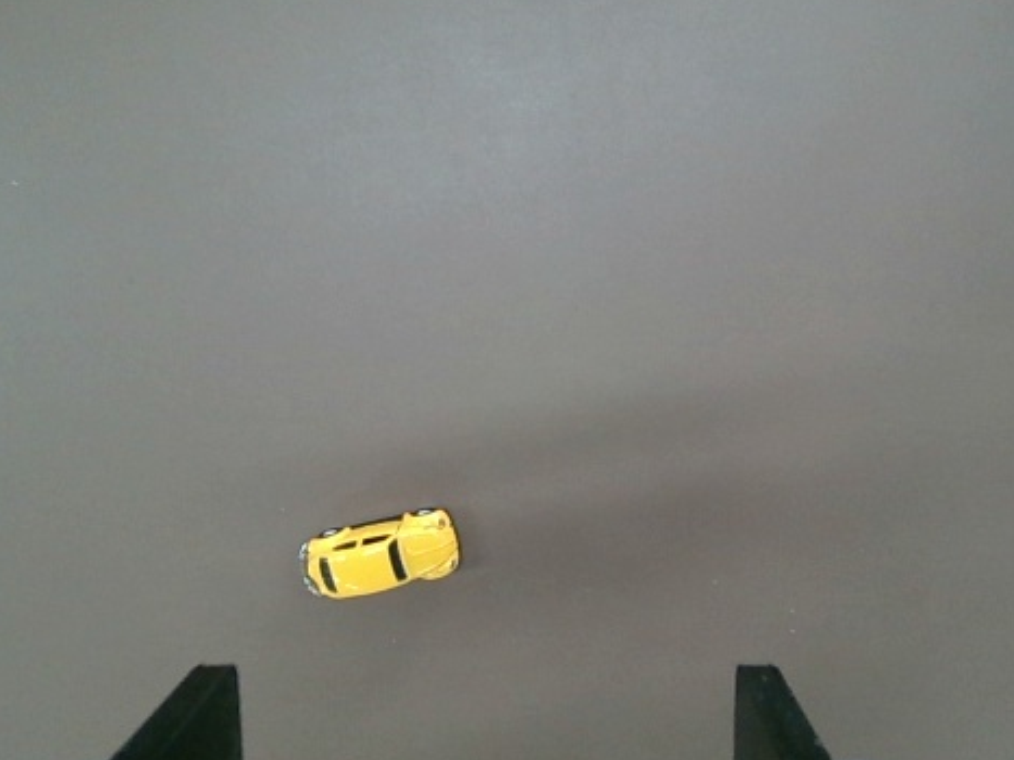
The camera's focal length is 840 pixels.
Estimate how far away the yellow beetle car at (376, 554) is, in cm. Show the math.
True size ≈ 11.1 cm
Edges: (301, 571), (456, 538)
Size in pixels = √((456 − 301)² + (571 − 538)²) = 158 px
Depth = focal length × true size / size in pixels = 840 × 11.1 / 158 = 59.0 cm
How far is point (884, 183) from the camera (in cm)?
55.9
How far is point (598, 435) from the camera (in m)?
0.589
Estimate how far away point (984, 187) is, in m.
0.559
